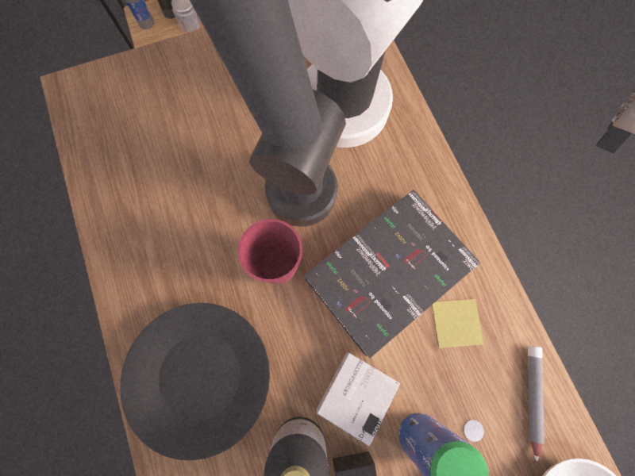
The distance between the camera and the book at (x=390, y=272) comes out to 47.7 centimeters.
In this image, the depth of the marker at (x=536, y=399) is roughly 45.9 centimeters.
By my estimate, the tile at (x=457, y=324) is 49.2 centimeters from the camera.
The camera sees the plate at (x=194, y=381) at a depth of 46.8 centimeters.
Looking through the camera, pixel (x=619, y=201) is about 129.4 centimeters away.
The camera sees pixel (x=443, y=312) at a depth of 49.6 centimeters.
